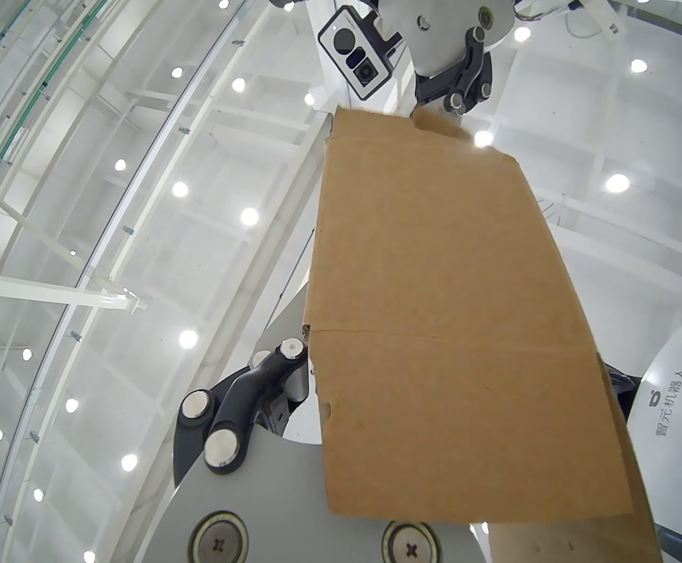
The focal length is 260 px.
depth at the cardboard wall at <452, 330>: 6.3 centimeters
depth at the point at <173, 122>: 295.5 centimeters
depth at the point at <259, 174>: 353.0 centimeters
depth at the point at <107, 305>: 296.5 centimeters
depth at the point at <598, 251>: 237.2 centimeters
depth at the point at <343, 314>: 6.6 centimeters
